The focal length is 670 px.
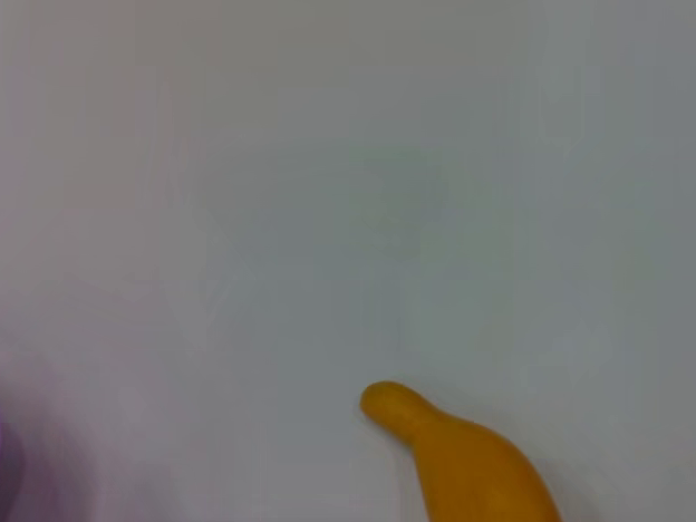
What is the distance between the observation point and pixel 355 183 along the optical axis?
1.005ft

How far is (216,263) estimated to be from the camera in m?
0.299

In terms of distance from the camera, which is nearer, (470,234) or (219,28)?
(470,234)

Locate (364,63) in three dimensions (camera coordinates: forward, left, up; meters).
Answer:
(0.348, -0.008, 0.102)

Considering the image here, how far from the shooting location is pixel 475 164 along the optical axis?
0.977ft

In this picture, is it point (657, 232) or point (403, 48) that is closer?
point (657, 232)

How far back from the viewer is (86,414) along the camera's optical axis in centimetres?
27.3

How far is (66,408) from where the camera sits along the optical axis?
27.6 centimetres

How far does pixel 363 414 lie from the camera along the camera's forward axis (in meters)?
0.248

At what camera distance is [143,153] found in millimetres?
347

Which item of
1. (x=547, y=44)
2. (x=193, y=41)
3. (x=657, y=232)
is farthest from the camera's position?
(x=193, y=41)

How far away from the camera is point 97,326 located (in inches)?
11.59

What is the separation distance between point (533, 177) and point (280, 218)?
11.2 centimetres

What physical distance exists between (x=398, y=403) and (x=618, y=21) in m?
0.218

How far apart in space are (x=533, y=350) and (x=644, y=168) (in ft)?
0.309

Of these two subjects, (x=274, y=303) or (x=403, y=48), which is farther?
(x=403, y=48)

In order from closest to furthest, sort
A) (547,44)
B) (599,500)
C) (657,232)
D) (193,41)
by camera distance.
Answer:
(599,500), (657,232), (547,44), (193,41)

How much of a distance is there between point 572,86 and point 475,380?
0.150 meters

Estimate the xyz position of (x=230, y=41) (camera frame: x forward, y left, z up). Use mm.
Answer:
(381, 66, 122)

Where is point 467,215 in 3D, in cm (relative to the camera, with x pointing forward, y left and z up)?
(28.5, -5.1, 1.9)

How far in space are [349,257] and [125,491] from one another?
125mm

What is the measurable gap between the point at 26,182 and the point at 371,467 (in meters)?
0.236

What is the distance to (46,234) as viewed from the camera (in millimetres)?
329
